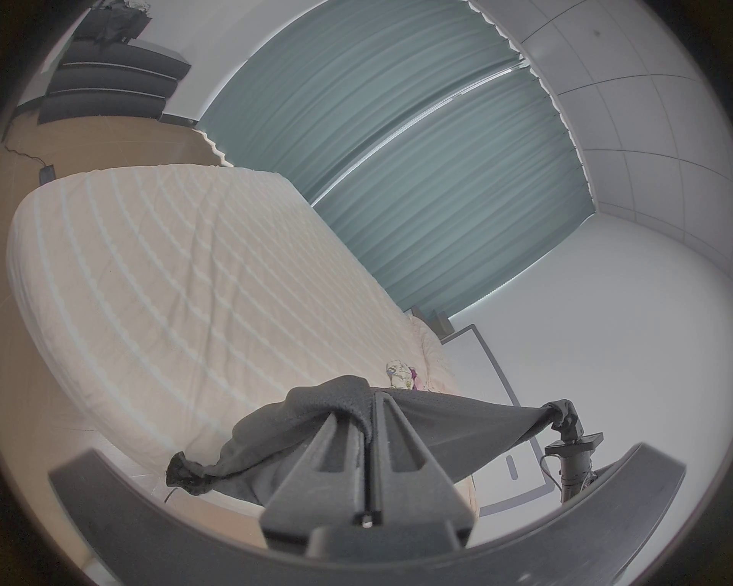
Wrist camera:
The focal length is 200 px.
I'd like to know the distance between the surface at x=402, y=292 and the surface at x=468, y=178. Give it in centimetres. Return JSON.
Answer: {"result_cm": 122.8}
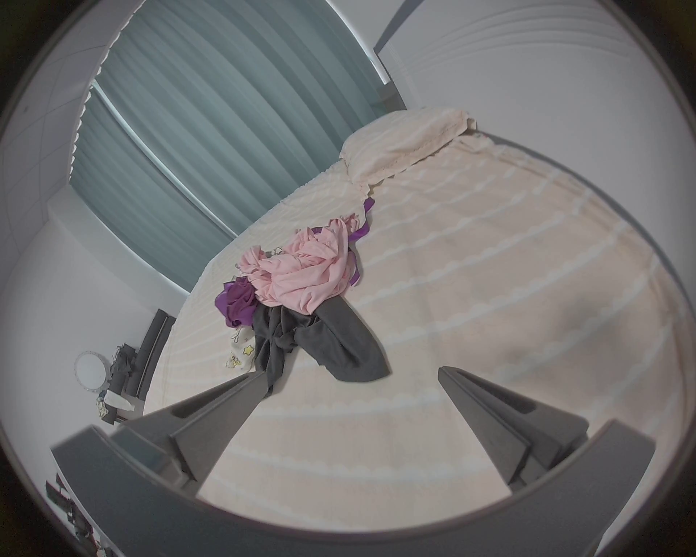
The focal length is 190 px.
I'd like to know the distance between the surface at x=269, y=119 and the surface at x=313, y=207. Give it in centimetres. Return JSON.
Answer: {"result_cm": 99.4}
